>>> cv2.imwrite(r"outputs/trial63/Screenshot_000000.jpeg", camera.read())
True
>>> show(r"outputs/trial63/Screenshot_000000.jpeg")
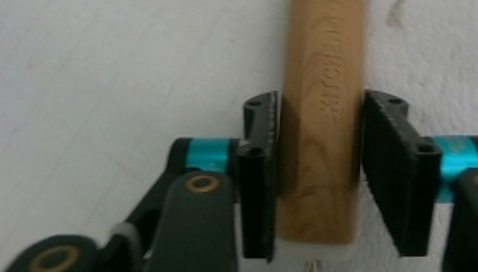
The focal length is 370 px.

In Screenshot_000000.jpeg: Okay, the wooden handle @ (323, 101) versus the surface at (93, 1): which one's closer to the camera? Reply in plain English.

The wooden handle @ (323, 101) is closest.

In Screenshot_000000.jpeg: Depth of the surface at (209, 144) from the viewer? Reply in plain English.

3.4 inches, roughly.

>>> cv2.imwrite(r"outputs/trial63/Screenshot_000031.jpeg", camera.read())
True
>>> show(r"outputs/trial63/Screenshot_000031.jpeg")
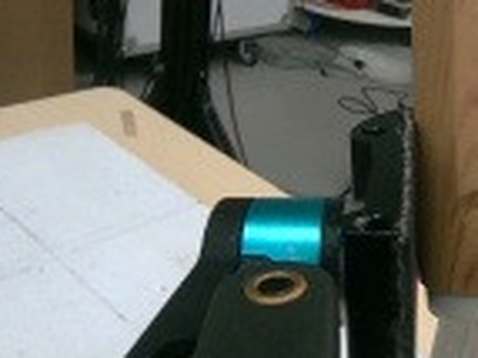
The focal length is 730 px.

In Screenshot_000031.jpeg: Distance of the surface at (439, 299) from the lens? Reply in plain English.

About 4.0 inches from the camera.

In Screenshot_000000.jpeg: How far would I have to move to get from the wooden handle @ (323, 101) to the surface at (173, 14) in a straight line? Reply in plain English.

They're about 2.5 inches apart.

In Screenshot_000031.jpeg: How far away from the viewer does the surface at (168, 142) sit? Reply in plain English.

Around 31.1 inches.

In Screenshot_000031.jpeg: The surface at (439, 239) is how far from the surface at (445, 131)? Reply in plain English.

Just about 0.6 inches.

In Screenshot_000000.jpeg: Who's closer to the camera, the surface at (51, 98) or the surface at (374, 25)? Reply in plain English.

the surface at (374, 25)

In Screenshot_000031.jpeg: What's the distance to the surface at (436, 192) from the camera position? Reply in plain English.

Roughly 3.9 inches from the viewpoint.

